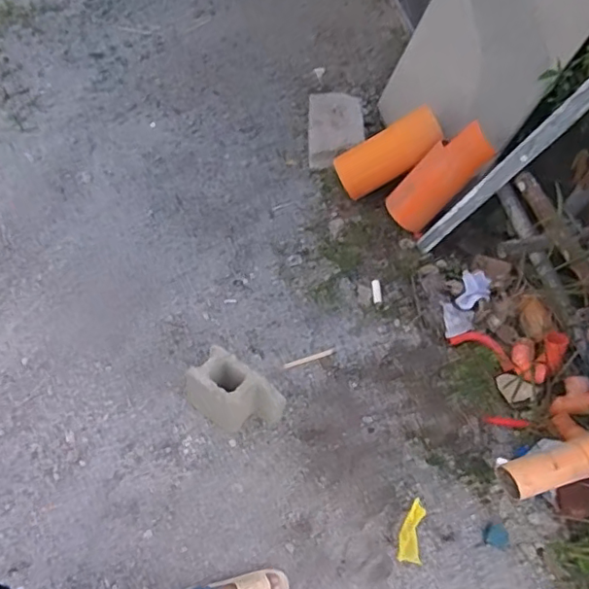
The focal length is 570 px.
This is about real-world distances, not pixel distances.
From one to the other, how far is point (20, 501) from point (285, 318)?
36.32 inches

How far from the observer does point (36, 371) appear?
162.2cm

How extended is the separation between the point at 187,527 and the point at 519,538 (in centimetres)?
88.1

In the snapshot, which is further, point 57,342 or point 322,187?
point 322,187

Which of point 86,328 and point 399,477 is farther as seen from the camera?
point 86,328

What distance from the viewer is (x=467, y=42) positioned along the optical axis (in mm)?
1961

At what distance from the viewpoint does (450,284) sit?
73.97 inches

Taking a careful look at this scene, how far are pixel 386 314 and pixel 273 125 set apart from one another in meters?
0.91

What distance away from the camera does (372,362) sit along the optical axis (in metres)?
1.75

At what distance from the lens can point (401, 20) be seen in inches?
97.53

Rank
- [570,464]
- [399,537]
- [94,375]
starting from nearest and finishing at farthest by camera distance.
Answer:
[570,464]
[399,537]
[94,375]

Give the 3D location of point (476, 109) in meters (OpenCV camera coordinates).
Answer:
(0.572, -0.580, 1.882)

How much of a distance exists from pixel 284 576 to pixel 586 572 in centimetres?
76.6

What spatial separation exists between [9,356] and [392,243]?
1.29 m

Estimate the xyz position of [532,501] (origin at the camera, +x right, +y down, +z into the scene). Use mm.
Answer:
(640, 561, 1543)

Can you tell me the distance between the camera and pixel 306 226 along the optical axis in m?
2.03

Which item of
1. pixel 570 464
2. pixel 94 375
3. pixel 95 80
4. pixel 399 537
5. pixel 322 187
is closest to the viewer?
pixel 570 464

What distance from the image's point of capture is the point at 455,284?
1.88m

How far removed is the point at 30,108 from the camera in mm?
2240

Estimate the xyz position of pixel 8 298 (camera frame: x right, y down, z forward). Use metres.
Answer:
(-0.907, 0.015, 1.747)

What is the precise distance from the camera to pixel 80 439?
60.15 inches

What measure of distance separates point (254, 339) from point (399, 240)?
0.62m

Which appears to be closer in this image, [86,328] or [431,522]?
[431,522]
